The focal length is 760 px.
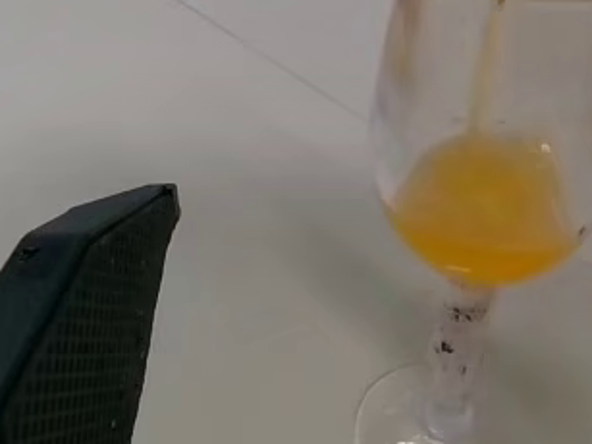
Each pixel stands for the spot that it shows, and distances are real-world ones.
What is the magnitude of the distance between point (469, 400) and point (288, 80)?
28.4 cm

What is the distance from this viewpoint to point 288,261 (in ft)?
1.181

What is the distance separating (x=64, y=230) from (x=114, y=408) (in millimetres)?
19

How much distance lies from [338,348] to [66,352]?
9.97 inches

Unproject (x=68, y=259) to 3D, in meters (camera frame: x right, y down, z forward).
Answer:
(-0.022, 0.003, 0.076)

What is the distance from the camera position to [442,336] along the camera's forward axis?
0.841ft

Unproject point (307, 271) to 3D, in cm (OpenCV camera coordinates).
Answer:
(0.6, 2.2, 35.6)

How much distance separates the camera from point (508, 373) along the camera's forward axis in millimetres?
310

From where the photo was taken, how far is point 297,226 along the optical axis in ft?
1.246

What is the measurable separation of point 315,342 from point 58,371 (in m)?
0.256

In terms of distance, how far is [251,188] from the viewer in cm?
40.4

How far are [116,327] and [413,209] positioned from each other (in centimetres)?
12.5

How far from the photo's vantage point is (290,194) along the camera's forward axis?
0.402m

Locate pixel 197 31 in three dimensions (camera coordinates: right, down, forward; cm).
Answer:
(-7.5, -14.4, 57.0)

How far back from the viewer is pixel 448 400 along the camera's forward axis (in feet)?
0.912

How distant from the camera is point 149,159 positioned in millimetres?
424

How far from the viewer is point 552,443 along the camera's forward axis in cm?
28.5

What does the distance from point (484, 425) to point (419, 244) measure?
0.393 feet
